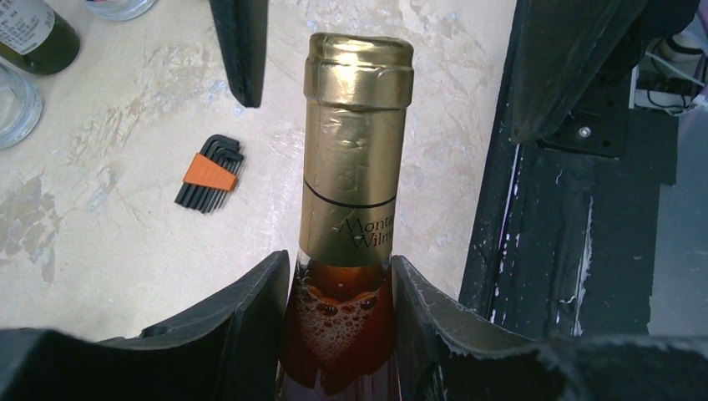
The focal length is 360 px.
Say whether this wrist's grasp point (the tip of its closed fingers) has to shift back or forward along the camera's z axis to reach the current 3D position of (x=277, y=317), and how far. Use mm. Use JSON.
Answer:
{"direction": "back", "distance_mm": 26}

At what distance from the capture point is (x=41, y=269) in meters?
0.339

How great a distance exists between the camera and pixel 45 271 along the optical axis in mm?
338

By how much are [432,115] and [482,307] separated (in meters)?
0.179

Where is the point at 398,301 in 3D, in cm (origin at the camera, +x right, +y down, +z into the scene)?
(1.3, 3.2, 11.6)

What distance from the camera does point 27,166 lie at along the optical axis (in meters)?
0.375

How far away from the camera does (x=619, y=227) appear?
29.0 centimetres

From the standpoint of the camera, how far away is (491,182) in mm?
321

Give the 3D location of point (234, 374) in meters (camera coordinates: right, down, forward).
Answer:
(-0.028, 0.038, 0.079)

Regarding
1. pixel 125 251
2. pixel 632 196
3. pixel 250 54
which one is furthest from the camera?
pixel 125 251

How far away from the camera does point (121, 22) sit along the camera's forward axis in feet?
1.386

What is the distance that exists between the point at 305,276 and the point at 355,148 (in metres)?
0.046

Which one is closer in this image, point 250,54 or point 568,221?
point 250,54

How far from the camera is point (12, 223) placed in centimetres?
35.7

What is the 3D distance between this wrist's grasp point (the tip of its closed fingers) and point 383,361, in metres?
0.042

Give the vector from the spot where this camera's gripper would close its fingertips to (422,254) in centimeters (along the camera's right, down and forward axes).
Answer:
(6.2, 2.0, 16.0)

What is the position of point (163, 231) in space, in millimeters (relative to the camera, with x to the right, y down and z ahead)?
(-184, 28, 338)

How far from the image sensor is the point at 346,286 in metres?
0.111

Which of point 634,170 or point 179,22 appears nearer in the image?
point 634,170

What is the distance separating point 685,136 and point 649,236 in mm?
98

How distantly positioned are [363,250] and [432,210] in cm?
22.2

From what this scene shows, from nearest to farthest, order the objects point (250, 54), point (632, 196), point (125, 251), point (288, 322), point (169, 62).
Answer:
point (250, 54) → point (288, 322) → point (632, 196) → point (125, 251) → point (169, 62)

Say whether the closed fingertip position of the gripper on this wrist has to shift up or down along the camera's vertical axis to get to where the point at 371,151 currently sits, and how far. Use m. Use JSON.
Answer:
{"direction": "up", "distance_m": 0.038}

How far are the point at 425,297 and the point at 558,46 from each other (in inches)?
2.65

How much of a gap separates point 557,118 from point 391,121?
0.039m

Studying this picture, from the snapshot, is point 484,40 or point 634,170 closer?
point 634,170

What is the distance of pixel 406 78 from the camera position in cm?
9.0
